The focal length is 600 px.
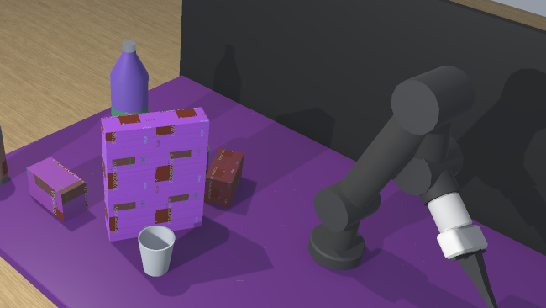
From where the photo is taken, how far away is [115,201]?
3.922ft

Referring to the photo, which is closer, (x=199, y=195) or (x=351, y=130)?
(x=199, y=195)

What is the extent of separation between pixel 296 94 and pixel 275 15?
8.65 inches

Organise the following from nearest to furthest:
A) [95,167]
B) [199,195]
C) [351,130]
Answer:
[199,195] < [95,167] < [351,130]

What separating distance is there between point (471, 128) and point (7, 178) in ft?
3.506

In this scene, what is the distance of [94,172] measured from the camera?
4.701 ft

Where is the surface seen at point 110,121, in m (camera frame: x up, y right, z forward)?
(0.061, -0.309, 1.126)

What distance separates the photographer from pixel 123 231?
1249 millimetres

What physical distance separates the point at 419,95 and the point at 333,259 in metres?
0.438

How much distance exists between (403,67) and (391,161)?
1.335 ft

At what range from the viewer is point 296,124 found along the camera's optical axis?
1.682 metres

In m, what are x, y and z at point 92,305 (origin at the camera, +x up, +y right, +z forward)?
(-0.284, -0.337, 1.111)

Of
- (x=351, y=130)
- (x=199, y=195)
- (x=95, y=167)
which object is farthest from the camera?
(x=351, y=130)

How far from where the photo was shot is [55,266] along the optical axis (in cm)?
117.7

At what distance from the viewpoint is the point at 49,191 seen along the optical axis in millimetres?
1265

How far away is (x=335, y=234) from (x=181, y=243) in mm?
326

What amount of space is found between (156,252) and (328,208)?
34.9 centimetres

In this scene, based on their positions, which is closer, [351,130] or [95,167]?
[95,167]

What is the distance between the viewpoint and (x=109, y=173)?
45.32 inches

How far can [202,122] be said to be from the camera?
116.6cm

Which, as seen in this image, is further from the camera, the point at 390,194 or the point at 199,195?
the point at 390,194

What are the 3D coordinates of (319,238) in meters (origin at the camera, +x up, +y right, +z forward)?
(-0.180, 0.099, 1.293)

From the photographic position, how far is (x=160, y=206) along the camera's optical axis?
1249mm
